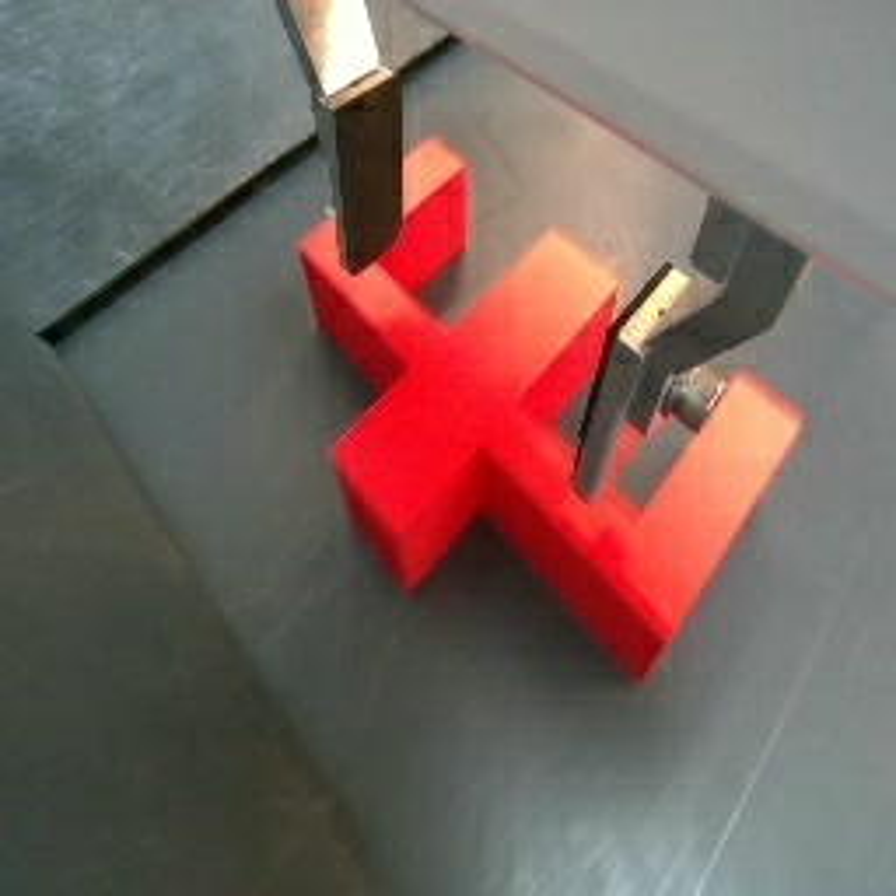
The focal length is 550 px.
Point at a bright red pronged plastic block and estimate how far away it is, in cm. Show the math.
Pixel: (460, 432)
Endpoints: (309, 280), (706, 579)
Span in pixels = sqrt((706 - 309)^2 + (579 - 280)^2) = 497 px
Physical span: about 15.0 cm
Depth = focal length * physical span / span in pixels = 550 * 15.0 / 497 = 16.6 cm
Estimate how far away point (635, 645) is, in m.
0.146
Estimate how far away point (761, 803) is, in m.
0.142
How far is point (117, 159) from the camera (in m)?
0.229
